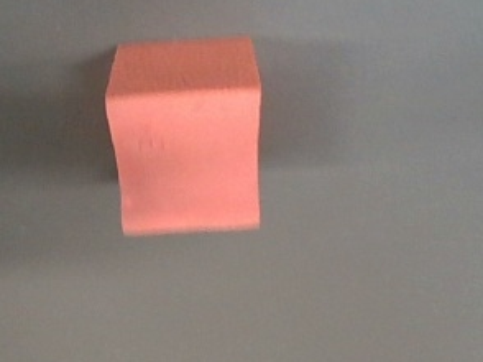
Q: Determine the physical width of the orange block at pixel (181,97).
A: approximately 2.1 in
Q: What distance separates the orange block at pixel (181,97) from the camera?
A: approximately 9.1 in
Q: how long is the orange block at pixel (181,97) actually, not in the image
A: approximately 3.2 in
